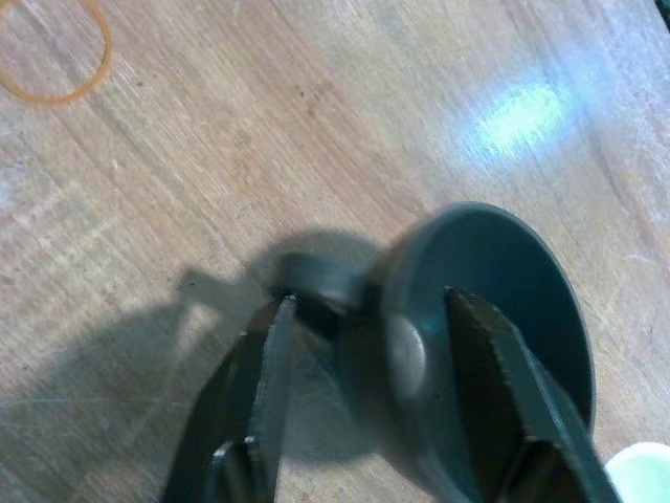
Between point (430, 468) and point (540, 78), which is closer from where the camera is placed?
point (430, 468)

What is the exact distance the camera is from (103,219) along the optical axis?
133 mm

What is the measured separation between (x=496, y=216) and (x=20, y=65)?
0.160 metres

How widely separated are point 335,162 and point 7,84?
114mm

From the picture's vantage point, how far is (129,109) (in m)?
0.144

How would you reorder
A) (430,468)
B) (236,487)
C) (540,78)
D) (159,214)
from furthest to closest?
(540,78) → (159,214) → (430,468) → (236,487)

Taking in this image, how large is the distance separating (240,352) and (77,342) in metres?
0.072

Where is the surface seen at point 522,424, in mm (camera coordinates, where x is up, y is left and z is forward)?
(-27, -29, 67)

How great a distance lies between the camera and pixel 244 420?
6.8 centimetres

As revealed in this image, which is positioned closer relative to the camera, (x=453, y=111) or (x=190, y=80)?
(x=190, y=80)

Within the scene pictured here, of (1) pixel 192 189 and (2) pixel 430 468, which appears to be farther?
(1) pixel 192 189

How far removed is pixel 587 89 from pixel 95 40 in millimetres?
310

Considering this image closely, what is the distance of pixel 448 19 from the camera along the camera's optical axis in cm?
24.2

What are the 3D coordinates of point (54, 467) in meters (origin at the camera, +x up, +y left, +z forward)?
(-0.059, 0.077, 0.115)

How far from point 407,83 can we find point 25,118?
163 millimetres

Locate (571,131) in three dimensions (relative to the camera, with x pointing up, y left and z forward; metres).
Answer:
(0.079, -0.155, 0.282)

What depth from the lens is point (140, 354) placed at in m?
0.132

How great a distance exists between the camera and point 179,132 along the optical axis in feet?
0.496

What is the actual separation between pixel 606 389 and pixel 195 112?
10.46 inches

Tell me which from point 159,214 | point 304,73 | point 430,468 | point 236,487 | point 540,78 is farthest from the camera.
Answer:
point 540,78

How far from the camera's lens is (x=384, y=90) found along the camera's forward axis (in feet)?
0.679

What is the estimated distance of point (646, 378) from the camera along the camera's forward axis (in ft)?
0.886

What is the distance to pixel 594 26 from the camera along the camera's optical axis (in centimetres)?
32.7
